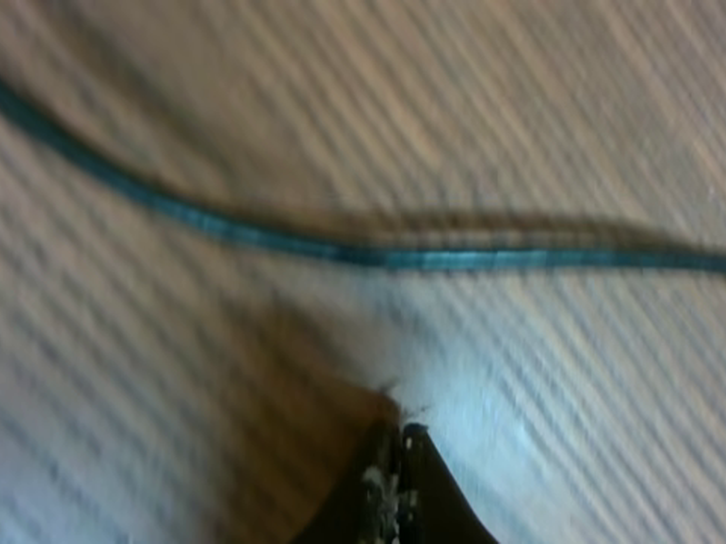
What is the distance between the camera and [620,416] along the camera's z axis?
109 mm

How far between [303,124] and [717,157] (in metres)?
0.10

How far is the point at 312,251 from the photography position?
0.10 metres

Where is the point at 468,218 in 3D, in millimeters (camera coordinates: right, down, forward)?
(23, -12, 105)

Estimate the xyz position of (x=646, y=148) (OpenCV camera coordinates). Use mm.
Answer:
(68, -30, 113)

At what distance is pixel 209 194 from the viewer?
0.10 m

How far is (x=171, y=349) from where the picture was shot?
0.311ft

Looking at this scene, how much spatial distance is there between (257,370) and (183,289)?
2.1 centimetres

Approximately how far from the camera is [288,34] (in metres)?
0.10

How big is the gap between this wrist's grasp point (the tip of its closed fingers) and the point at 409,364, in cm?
1.6

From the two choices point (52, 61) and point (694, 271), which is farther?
point (694, 271)

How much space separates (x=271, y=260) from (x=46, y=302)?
0.131 feet

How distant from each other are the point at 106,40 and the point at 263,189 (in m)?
0.04

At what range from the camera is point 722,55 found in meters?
0.12

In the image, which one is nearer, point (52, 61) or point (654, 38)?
point (52, 61)

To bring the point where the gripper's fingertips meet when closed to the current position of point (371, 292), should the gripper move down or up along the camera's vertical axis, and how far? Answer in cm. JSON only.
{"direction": "up", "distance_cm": 3.0}

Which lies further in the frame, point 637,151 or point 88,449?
point 637,151

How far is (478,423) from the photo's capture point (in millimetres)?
104

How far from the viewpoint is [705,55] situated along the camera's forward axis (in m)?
0.12

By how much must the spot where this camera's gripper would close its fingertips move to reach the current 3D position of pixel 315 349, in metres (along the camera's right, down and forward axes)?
(-0.016, -0.018, 0.004)

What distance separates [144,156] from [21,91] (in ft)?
0.07

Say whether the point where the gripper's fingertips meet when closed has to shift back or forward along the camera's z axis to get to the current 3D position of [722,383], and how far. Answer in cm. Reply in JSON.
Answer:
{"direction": "forward", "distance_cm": 1.9}

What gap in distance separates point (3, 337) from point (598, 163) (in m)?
0.12

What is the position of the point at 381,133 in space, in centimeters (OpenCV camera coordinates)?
(0.4, -2.9, 10.3)

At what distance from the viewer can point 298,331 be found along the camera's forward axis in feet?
0.32
